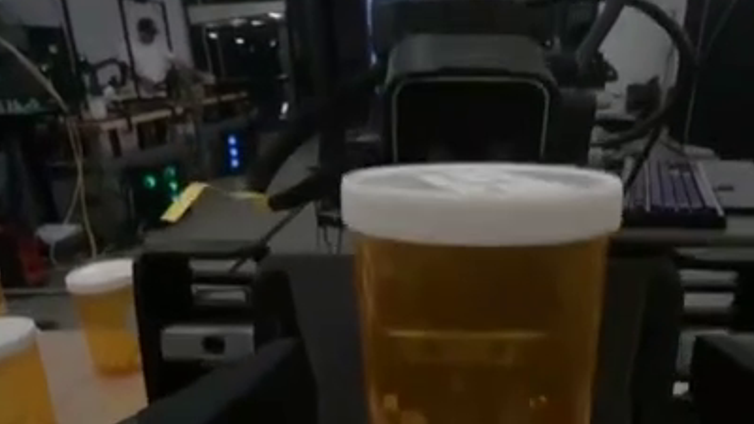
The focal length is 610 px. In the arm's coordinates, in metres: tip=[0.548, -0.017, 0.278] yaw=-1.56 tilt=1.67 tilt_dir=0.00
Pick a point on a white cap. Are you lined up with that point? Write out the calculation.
White cap: at (479, 206)
Going straight down, the gripper lands at: (500, 366)
Offset right in the picture ≈ -0.003 m
Offset up in the picture ≈ -0.019 m (measured in the arm's xy plane; from this camera angle, the point appears above the landing spot)
Picture right, in the arm's axes = (cos(yaw), sin(yaw)) = (cos(-1.56), sin(-1.56)) = (0.011, -1.000)
Picture up, in the arm's axes = (-sin(yaw), cos(yaw)) = (1.000, 0.011)
Move = offset right × picture right + offset up × picture up = -0.003 × (0.011, -1.000) + (-0.019) × (1.000, 0.011) = (-0.019, 0.003) m
New position = tip + move = (0.548, -0.017) + (-0.019, 0.003) = (0.529, -0.014) m
Distance to move = √((-0.019)² + 0.003²) = 0.019 m
Lined up (within 0.02 m)? 0.019 < 0.02, so yes
